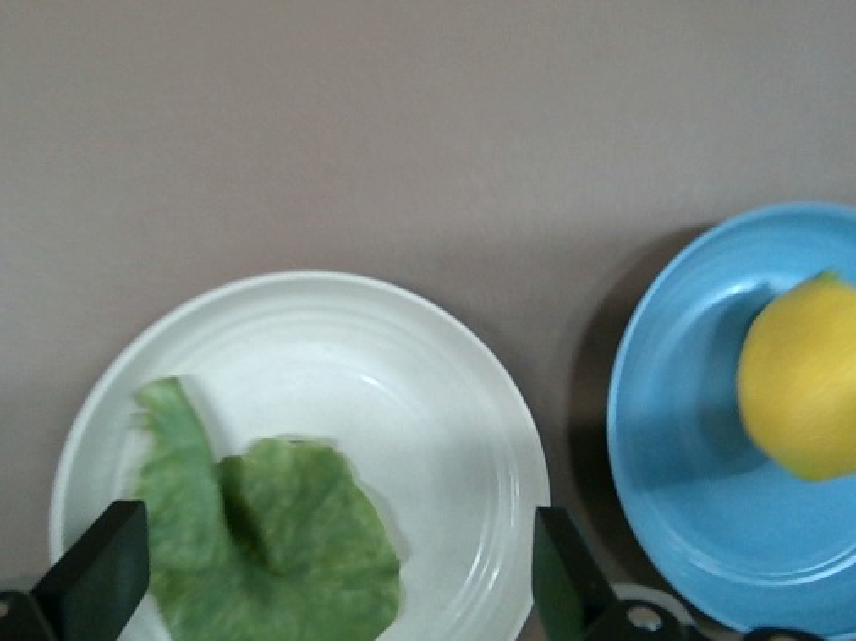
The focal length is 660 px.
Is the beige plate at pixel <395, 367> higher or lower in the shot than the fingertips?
higher
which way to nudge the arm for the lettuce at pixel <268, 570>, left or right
left
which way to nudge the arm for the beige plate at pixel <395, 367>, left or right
right
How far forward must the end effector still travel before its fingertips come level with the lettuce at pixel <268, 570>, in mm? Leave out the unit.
97
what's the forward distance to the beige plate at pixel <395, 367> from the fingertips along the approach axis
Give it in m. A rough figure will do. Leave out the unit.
0.12
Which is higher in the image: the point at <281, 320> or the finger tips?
the point at <281, 320>
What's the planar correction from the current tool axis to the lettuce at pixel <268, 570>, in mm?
left by 37 and down by 61
